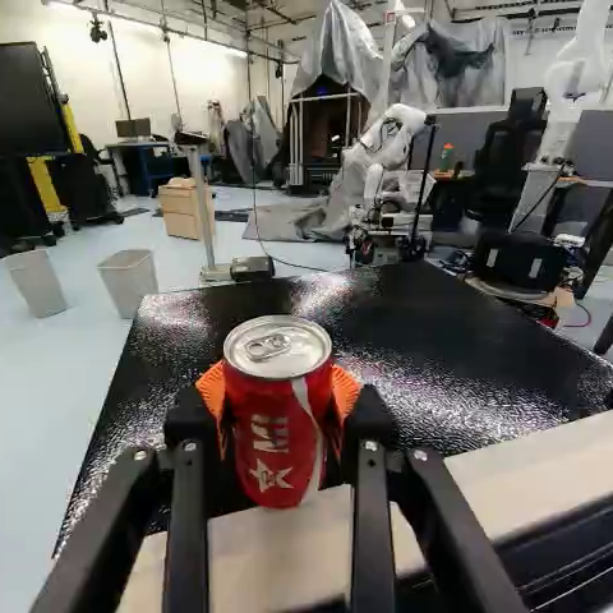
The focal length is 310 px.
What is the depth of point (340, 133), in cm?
476.3
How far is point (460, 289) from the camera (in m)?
0.43
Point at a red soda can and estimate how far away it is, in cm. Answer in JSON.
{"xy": [280, 452], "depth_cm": 16.0}
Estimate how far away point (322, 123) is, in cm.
465.5
